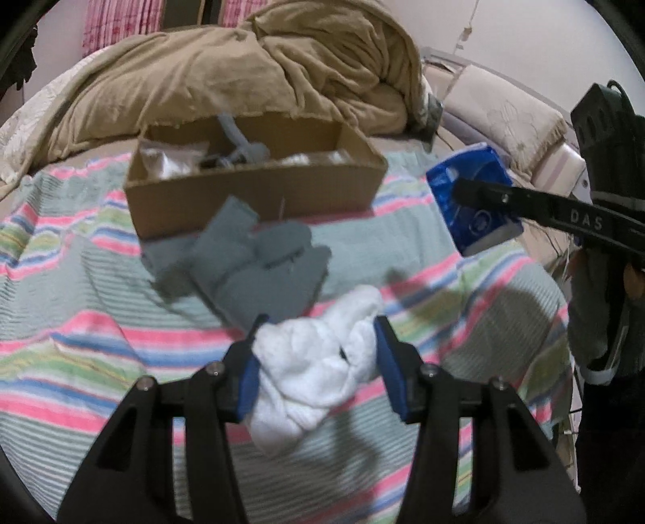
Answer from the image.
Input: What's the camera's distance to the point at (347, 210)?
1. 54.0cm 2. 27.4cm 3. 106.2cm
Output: 2
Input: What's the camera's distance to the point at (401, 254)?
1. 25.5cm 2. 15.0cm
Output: 1
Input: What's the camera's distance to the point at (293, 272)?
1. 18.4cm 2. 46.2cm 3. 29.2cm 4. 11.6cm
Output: 1
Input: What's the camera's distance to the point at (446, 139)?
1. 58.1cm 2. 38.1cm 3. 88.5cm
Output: 3
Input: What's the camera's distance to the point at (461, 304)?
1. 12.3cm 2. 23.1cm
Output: 2
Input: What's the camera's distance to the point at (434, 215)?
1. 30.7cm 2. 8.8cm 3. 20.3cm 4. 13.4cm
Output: 1
